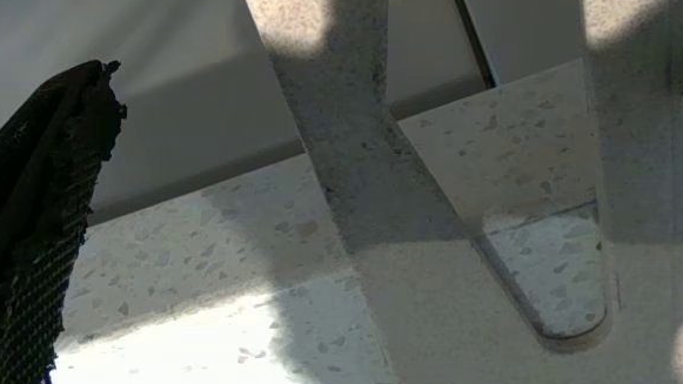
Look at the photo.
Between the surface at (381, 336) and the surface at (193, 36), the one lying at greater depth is the surface at (193, 36).
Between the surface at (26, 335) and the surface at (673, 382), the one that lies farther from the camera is the surface at (673, 382).
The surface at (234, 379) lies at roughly 16 cm from the camera.
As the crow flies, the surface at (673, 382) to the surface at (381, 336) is 7 cm.
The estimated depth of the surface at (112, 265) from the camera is 18 cm.
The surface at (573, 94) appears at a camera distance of 16 cm.
